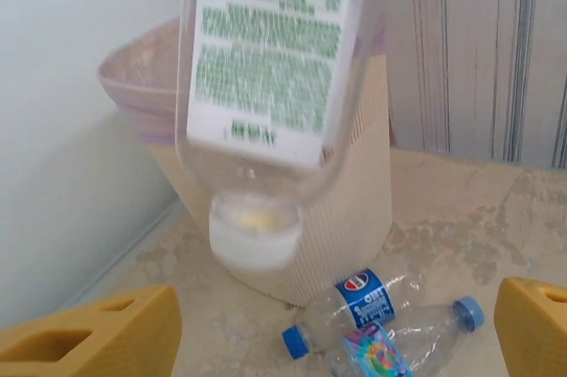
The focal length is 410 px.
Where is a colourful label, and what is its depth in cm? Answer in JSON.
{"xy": [387, 371], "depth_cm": 35.3}
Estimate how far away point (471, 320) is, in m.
0.403
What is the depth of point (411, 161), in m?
0.663
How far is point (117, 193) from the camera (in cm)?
66.5
